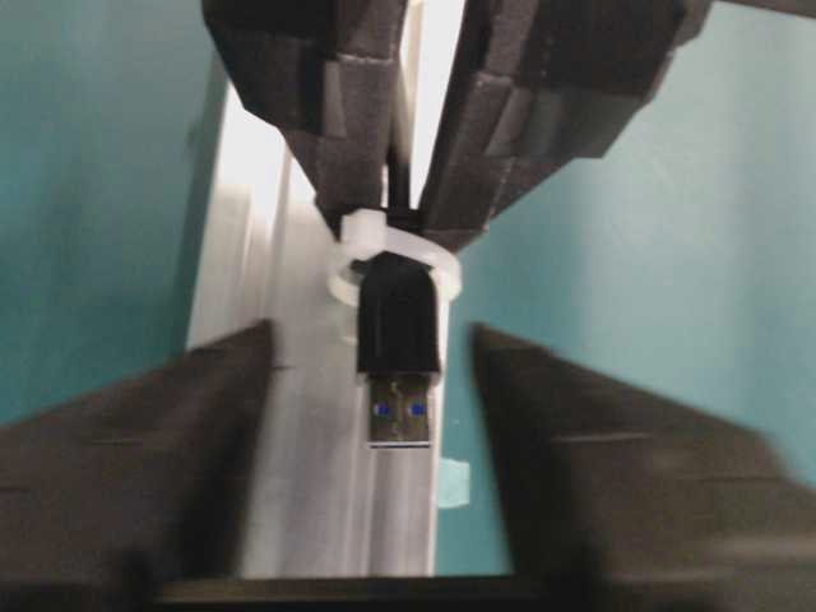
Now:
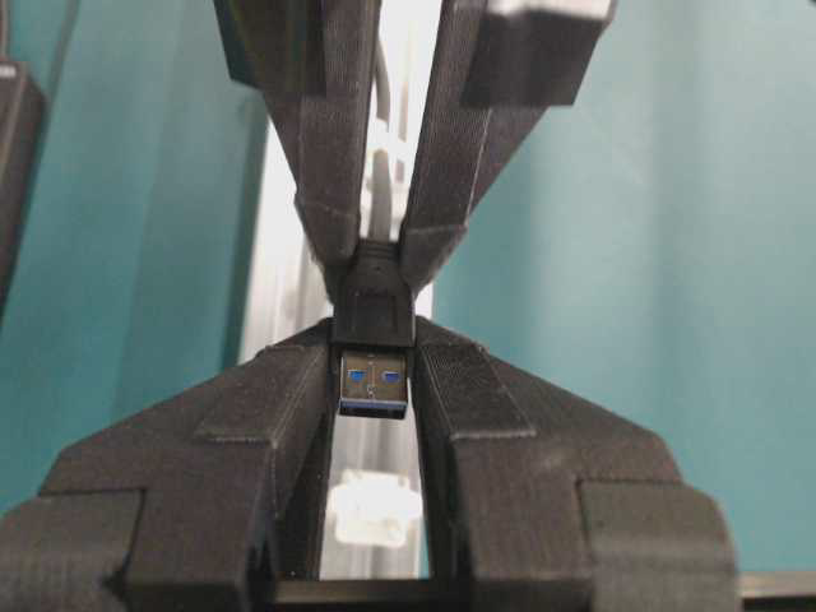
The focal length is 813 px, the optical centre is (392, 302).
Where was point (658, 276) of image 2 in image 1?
[747, 385]
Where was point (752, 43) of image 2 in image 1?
out of view
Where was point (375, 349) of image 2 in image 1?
moved
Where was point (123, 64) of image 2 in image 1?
[20, 77]
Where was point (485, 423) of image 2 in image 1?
on the gripper
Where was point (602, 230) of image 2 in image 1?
[670, 319]
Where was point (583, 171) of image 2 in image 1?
[644, 236]
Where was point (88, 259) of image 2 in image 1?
out of view
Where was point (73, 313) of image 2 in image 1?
out of view
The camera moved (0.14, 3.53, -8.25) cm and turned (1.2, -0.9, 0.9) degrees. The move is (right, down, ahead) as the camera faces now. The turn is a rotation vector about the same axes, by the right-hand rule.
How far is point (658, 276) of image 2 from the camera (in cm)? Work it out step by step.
In image 1: (747, 385)
Lens distortion: small
Without the rotation = (747, 385) rotated by (-1.2, 0.9, -0.9) degrees = (765, 397)
Disparity in y = 397 - 276 = 121 px
Pixels from centre = 397 - 302 = 95 px
Depth = (focal length · move down - pixels from centre · move ahead) / disparity = (813 · 3.53 - 95 · (-8.25)) / 121 = (2869.89 - (-783.75)) / 121 = 3653.64 / 121 = 30.2 cm
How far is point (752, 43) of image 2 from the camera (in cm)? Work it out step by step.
In image 1: out of view, so can't triangulate
Depth by eye ≈ 33.9 cm
